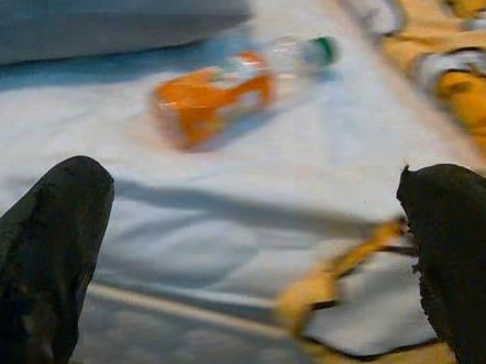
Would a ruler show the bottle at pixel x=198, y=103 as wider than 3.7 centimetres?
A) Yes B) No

A) Yes

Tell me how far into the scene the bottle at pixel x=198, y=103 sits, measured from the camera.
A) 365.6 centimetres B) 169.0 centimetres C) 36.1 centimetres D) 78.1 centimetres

C) 36.1 centimetres

